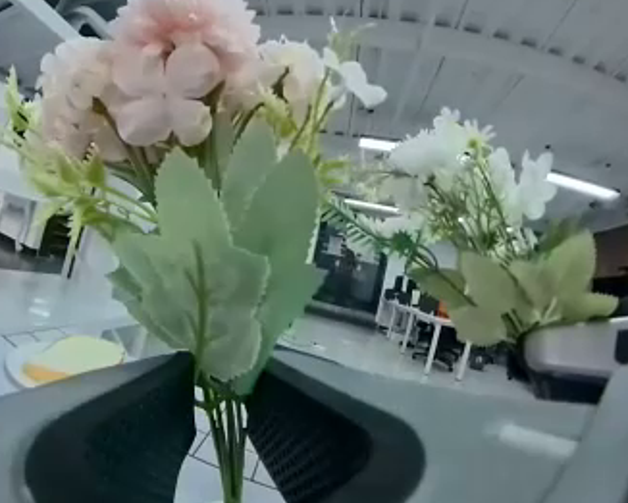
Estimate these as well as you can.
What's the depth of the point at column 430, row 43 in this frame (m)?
About 1.89 metres
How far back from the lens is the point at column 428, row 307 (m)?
About 5.03 metres
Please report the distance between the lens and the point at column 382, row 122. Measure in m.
About 3.46 metres
